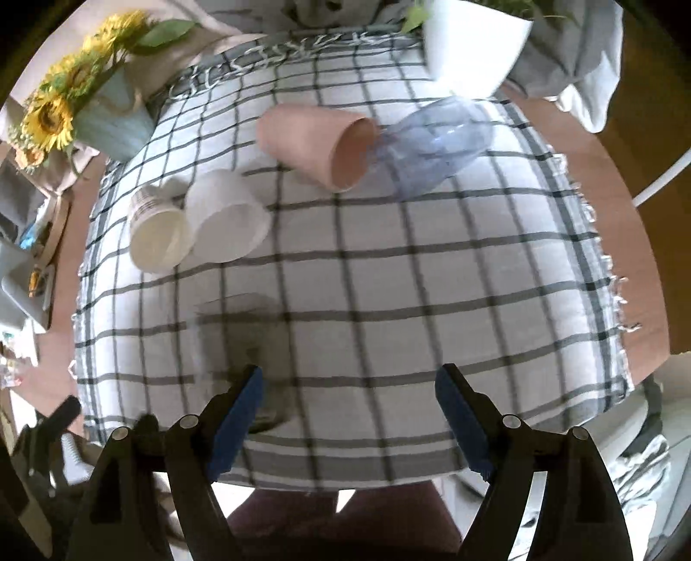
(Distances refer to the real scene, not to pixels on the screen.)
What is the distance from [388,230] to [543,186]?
0.199 m

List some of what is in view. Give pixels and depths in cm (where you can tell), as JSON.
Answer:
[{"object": "pink cup", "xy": [320, 145], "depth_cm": 18.3}, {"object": "white plant pot", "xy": [471, 43]}, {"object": "brown table", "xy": [605, 173]}, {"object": "clear glass", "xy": [246, 328]}, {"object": "checked cloth", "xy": [389, 281], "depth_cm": 21.8}, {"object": "plain white cup", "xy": [227, 222], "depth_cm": 19.0}]

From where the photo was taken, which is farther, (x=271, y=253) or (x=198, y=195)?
(x=271, y=253)

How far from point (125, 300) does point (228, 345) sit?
0.168 m

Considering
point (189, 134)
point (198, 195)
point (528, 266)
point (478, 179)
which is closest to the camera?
point (198, 195)

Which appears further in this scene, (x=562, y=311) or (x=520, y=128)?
(x=520, y=128)

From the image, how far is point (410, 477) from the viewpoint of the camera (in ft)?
0.587

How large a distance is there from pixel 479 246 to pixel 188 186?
0.331 metres

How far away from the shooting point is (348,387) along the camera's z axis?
0.201 m

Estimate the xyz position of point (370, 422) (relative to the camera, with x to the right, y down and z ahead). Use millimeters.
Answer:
(19, 101, 193)

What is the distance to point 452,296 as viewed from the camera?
0.210m

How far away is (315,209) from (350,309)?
100 millimetres

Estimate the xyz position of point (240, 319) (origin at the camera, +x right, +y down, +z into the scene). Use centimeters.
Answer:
(-9.4, 2.2, 22.2)

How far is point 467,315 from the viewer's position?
0.205 m

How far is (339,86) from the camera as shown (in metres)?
0.283

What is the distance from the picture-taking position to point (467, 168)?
0.776 ft

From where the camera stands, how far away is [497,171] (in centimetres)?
23.4

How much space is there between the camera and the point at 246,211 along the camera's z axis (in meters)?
0.193
